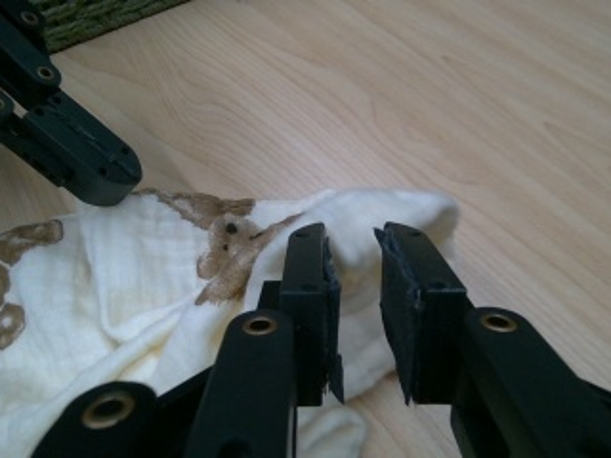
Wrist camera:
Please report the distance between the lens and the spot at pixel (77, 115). The spot at pixel (77, 115) sits about 0.157 m away.
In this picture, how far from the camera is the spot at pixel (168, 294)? Estimated at 0.161 m.
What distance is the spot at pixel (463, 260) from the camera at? Close to 0.175 m.
